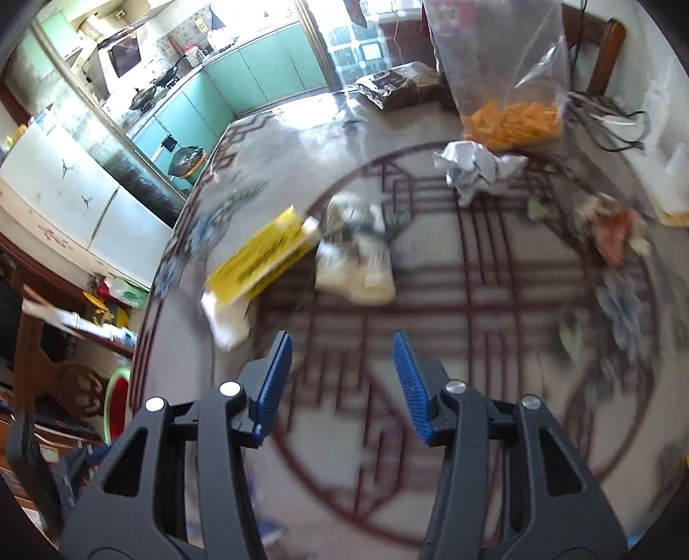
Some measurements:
The image puts pixel [255, 134] at a depth of 44cm.
Of the yellow packet near [263, 259] and pixel [416, 388], the one in front from the camera's view is pixel [416, 388].
Comparing how far pixel [500, 392] and pixel [439, 235] are from the camera, the nearer is pixel [500, 392].
Pixel [436, 371] is at a depth of 9cm.
Looking at pixel [197, 104] and pixel [374, 368], the camera sits closer to pixel [374, 368].
